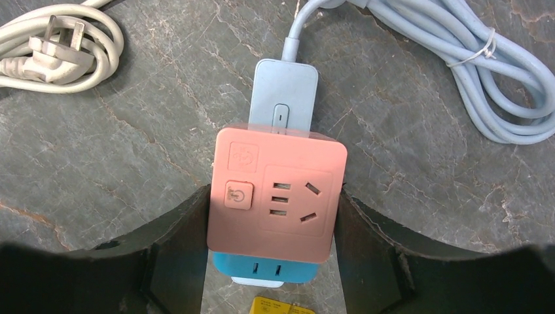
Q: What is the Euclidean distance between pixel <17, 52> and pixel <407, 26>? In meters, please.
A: 0.266 m
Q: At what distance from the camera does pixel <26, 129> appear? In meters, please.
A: 0.225 m
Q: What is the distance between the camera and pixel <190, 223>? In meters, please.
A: 0.099 m
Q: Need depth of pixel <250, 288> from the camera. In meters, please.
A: 0.257 m
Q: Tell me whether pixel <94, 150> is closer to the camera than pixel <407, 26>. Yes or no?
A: no
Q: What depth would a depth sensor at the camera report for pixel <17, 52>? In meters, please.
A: 0.193 m
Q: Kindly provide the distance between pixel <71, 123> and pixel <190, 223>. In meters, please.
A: 0.190 m
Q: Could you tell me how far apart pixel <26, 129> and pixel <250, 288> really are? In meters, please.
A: 0.229 m
